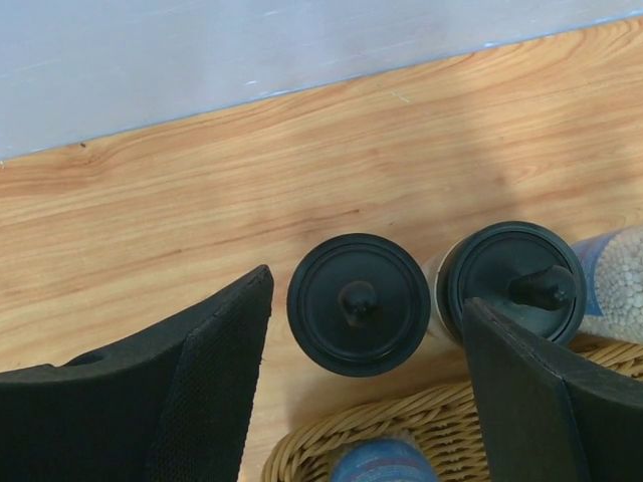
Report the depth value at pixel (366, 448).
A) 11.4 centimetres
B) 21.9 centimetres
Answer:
B
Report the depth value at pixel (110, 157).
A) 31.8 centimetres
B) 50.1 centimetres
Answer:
A
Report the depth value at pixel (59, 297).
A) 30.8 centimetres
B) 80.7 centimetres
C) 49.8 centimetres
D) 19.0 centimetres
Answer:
A
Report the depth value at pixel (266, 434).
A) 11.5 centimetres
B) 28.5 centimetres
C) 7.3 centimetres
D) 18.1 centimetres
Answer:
B
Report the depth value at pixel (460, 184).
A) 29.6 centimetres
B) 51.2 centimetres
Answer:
A
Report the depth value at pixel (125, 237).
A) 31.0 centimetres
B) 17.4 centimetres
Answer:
A
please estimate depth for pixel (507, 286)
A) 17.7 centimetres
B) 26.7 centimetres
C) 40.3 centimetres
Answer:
A
